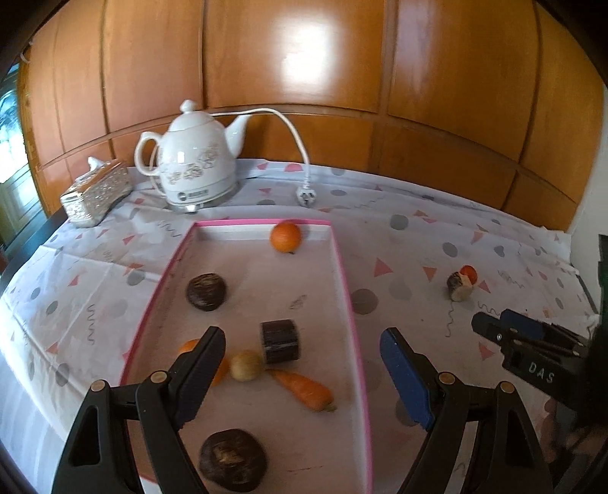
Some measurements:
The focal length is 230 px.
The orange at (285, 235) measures 0.04 meters across.
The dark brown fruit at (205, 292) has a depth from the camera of 0.21 meters.
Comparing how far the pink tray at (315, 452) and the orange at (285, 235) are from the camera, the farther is the orange.
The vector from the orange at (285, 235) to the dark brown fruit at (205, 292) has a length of 0.11 meters.
